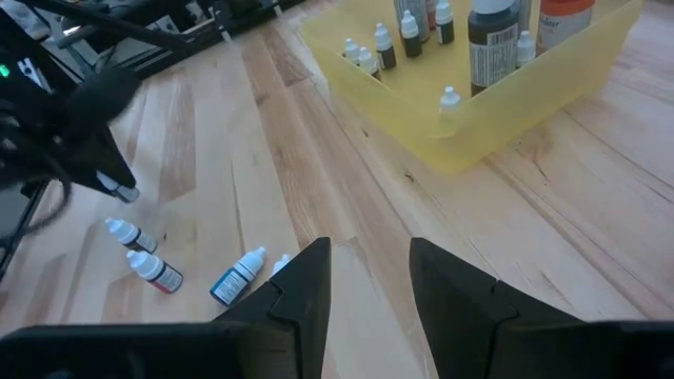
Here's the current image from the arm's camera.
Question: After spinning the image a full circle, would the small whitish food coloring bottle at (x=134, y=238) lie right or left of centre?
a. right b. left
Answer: b. left

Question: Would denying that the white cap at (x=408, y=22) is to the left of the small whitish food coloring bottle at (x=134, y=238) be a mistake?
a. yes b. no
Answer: b. no

